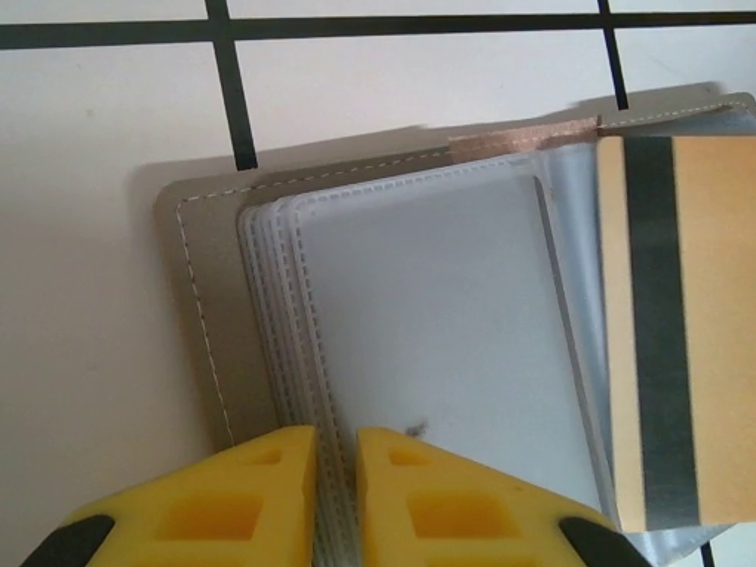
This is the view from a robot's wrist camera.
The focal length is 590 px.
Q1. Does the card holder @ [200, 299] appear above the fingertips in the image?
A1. Yes.

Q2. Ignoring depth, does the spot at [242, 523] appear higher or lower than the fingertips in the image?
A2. The spot at [242, 523] is lower in the image.

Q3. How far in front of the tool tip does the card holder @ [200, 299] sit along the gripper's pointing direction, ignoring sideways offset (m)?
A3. About 0.013 meters.

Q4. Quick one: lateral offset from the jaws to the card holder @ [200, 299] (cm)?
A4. Best guess: 2.2 centimeters to the left.

